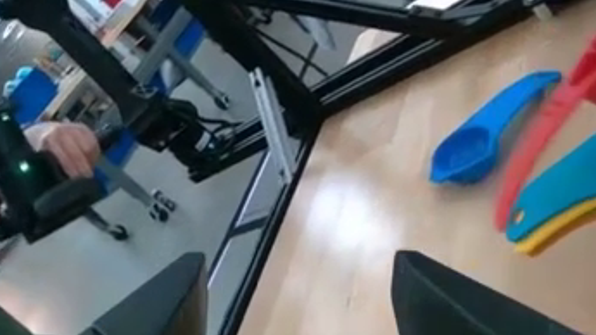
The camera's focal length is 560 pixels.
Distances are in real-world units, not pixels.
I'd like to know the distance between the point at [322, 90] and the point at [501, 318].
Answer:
69 centimetres
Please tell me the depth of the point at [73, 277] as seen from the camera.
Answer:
348 centimetres
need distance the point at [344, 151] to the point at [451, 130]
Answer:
15 centimetres
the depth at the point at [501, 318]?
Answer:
8 centimetres
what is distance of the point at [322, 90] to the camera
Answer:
76 centimetres
